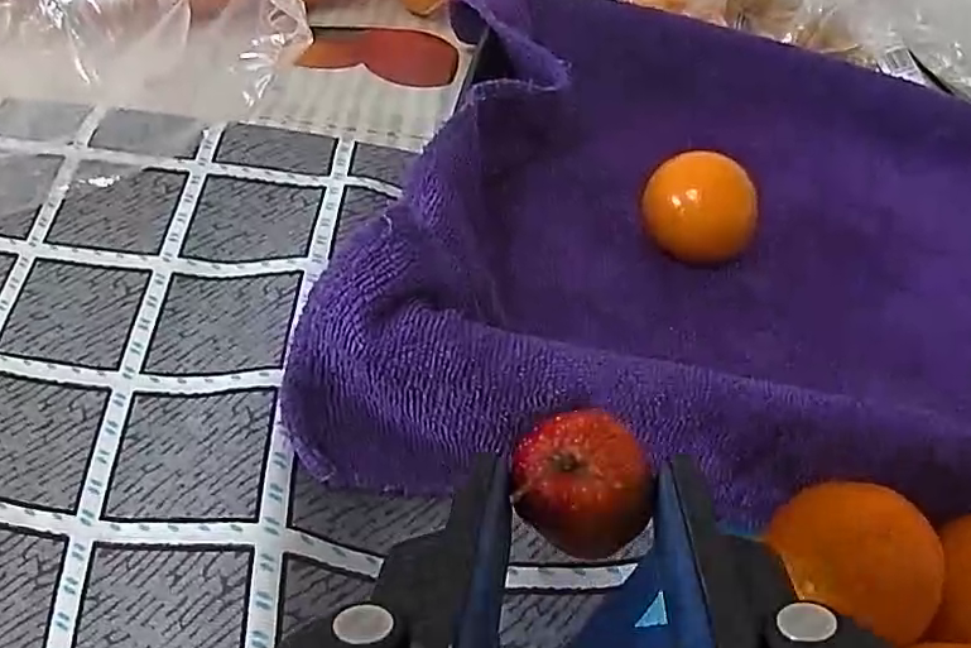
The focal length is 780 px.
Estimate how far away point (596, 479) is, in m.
0.112
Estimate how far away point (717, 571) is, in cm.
8.8
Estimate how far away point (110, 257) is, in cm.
18.0
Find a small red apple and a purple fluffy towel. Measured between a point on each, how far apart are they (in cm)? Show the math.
Small red apple: pixel (583, 483), depth ~ 11.1 cm
Purple fluffy towel: pixel (909, 337), depth ~ 23.1 cm
Difference across the image ~ 10.4 cm
Depth difference = 23.1 - 11.1 = 12.0 cm
Distance = sqrt(difference across the image**2 + depth difference**2) = sqrt(10.4**2 + 12.0**2) = 15.9 cm
